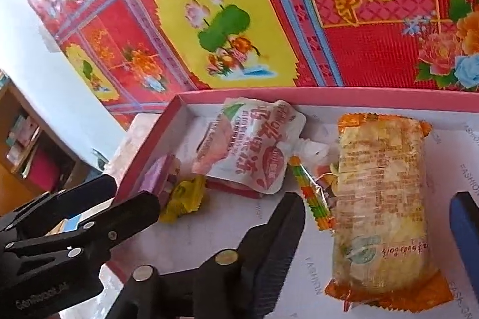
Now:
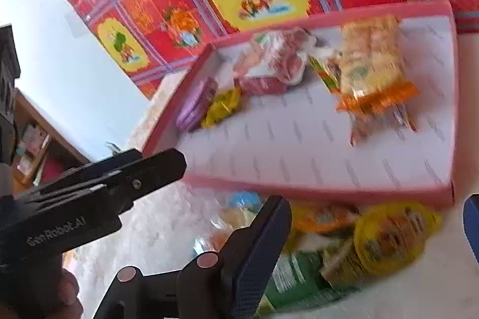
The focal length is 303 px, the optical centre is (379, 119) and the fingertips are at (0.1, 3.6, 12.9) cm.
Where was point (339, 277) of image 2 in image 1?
out of view
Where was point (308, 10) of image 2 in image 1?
[295, 78]
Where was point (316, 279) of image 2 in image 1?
out of view
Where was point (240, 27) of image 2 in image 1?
[210, 84]
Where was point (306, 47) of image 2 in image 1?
[291, 135]
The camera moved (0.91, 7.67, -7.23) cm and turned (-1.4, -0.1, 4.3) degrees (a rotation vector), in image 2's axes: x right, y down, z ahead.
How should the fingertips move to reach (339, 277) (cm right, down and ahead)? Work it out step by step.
Same point in image 1: out of view, so can't triangulate
Depth ≈ 11.7 cm
Right of the camera ≈ -1.7 cm
Down from the camera ≈ 6.8 cm
Offset = (right, down, depth) - fingertips = (-1.7, 6.8, 11.7) - (0.1, 3.6, 12.9) = (-1.8, 3.2, -1.2) cm
Would the fingertips close on that exact spot? no
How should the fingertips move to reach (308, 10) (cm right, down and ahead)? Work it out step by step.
Same point in image 1: (295, 78)
Lens distortion: too large to triangulate
Depth ≈ 27.2 cm
Right of the camera ≈ -6.8 cm
Down from the camera ≈ -10.5 cm
Offset = (right, down, depth) - fingertips = (-6.8, -10.5, 27.2) - (0.1, 3.6, 12.9) = (-6.9, -14.1, 14.3) cm
Would the fingertips close on that exact spot? no
